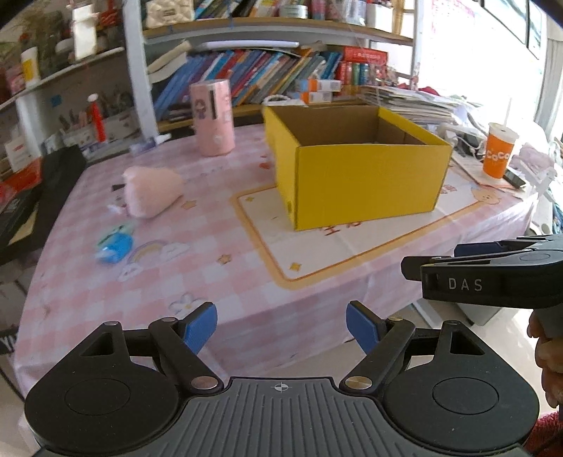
1. what is distance of the pink plush toy seen at column 153, row 192 to the camera
Tell me briefly.
Estimated at 34.0 cm.
2. what is distance of the open yellow cardboard box seen at column 366, row 179 to the camera
Tell me briefly.
Estimated at 31.3 cm.
3. what is distance of the tall pink cylinder seen at column 213, row 118 to the camera
Tell me briefly.
Estimated at 48.0 cm.
4. what is distance of the pink checked tablecloth seen at column 148, row 288 to the camera
Tell me briefly.
Estimated at 27.5 cm.
